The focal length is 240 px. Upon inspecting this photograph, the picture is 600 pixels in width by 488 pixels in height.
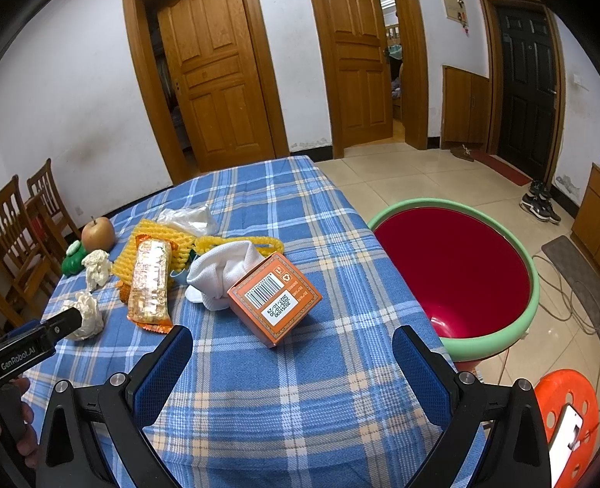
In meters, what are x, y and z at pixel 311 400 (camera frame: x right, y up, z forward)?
(0.008, -0.102, 0.132)

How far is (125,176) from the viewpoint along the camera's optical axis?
1.555 meters

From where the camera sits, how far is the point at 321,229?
0.887 ft

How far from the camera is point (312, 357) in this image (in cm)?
15.8

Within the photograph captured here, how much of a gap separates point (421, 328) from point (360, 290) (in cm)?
6.3

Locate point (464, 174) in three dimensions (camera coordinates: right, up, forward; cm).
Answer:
(131.4, 57.7, 152.6)

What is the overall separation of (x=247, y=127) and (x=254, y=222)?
6.076 feet

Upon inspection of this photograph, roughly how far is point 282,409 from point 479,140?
2.977 metres

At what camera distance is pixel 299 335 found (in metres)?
0.173

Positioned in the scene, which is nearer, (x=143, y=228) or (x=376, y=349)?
(x=376, y=349)

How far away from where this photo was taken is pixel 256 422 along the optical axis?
0.403 feet

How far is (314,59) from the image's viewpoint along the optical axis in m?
1.357

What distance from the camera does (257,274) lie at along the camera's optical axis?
0.479ft

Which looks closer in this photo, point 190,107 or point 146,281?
point 146,281

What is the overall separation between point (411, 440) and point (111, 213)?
2470 mm

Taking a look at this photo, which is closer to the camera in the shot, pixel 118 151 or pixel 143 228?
pixel 143 228

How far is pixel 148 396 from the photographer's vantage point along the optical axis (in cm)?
5.7
